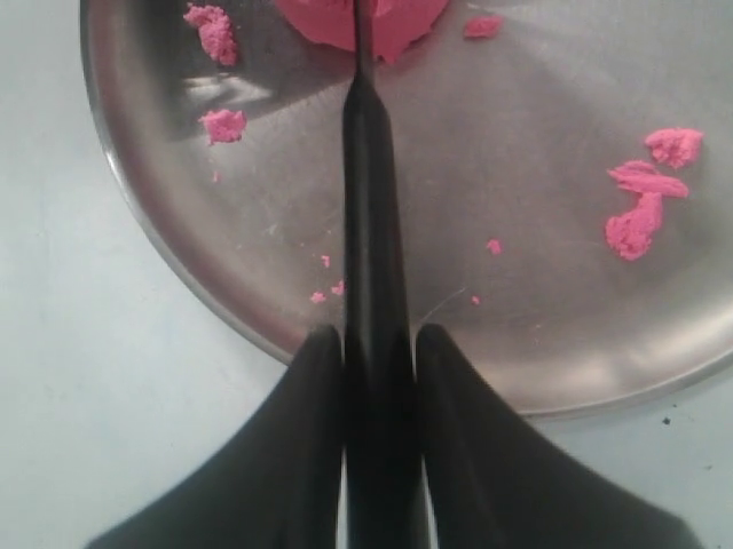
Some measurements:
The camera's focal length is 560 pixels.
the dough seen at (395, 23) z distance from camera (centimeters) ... 17.8
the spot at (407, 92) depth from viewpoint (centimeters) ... 19.1
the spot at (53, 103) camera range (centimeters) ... 20.4
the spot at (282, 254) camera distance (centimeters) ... 18.6
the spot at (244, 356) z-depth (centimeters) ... 19.0
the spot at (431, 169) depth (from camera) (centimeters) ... 18.8
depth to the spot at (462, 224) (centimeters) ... 18.5
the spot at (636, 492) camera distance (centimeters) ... 17.9
